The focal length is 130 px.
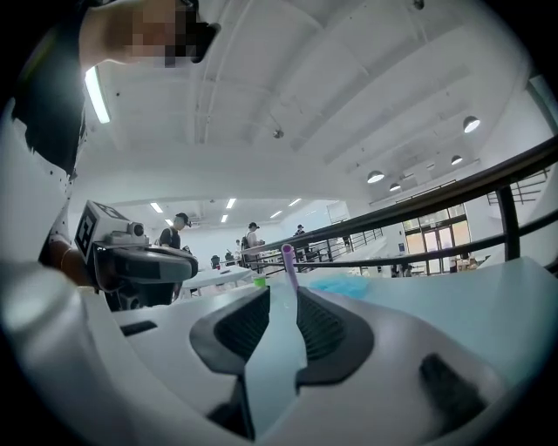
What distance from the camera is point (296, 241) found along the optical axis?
3.453 feet

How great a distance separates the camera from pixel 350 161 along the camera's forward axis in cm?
475.8

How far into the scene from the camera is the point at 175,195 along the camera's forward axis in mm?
2181

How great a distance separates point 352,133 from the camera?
11.235 feet

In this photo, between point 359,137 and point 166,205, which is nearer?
point 359,137

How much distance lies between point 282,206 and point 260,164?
242.2cm

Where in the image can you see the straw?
(289, 265)

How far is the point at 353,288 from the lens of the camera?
39.5 cm

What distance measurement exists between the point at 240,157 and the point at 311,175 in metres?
2.35

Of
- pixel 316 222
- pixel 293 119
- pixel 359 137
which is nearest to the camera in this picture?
pixel 293 119

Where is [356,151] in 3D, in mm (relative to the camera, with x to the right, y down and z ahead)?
(2677, -2612, 4092)

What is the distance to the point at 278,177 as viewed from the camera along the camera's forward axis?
3.54m

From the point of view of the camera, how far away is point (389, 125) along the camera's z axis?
2837 mm

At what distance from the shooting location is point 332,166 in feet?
16.10

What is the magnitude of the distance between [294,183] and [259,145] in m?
1.45

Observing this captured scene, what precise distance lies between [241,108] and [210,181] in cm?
167.0

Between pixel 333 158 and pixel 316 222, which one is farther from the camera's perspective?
pixel 316 222

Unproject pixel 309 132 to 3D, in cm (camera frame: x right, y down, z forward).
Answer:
(76.7, -250.6, 321.9)
